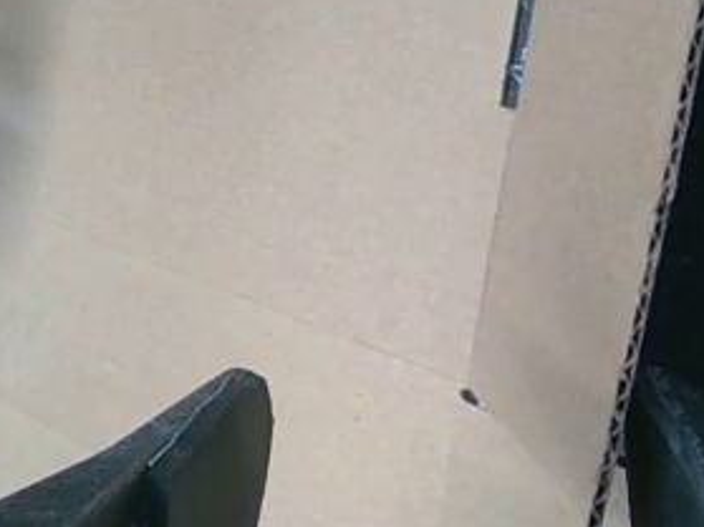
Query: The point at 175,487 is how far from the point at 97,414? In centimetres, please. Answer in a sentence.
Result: The distance of the point at 97,414 from the point at 175,487 is about 22 cm.
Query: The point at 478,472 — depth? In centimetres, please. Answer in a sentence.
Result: Along the camera's viewing axis, the point at 478,472 is 23 cm out.
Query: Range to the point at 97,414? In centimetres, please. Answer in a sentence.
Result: Relative to the camera, the point at 97,414 sits at a depth of 32 cm.
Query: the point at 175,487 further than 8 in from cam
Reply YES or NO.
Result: NO
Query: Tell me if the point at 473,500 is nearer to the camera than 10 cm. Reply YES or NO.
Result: NO
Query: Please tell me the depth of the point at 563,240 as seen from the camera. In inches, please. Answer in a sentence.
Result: In camera coordinates, the point at 563,240 has a depth of 8 in.
